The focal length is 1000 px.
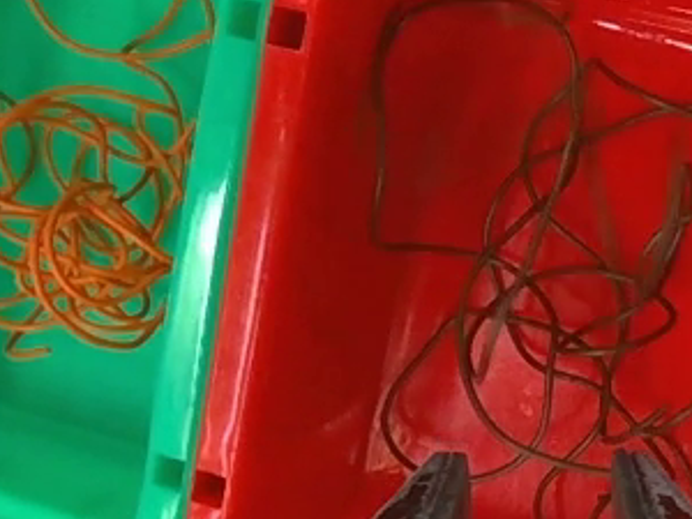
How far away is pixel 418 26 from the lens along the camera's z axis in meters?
0.218

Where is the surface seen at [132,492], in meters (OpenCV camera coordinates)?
(-0.054, 0.061, 0.271)

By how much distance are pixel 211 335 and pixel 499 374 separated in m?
0.086

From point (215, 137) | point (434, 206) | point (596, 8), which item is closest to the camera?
point (215, 137)

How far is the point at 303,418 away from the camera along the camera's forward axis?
0.220m

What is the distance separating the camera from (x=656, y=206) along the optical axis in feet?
0.779

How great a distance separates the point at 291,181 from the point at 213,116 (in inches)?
0.75

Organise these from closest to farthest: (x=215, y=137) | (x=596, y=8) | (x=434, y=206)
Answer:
(x=215, y=137) → (x=596, y=8) → (x=434, y=206)

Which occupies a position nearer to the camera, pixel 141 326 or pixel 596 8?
pixel 596 8

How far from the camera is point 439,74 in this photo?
0.788 ft

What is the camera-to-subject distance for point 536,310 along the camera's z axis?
24.9 centimetres

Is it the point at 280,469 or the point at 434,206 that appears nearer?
the point at 280,469

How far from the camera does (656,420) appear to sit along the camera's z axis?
24.1 centimetres

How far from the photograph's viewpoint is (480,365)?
0.255 m

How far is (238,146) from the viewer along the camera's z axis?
19.5 cm

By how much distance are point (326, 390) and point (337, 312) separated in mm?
18

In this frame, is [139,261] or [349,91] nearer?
[349,91]

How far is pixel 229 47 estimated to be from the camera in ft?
0.636

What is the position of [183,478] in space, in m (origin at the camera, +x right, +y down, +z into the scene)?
(-0.031, 0.044, 0.203)

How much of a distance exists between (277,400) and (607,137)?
103 millimetres

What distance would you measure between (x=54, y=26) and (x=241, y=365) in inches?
5.41

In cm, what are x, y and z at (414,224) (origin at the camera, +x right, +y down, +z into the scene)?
(1.8, -0.8, 25.3)

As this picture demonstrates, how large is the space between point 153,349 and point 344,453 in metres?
0.069
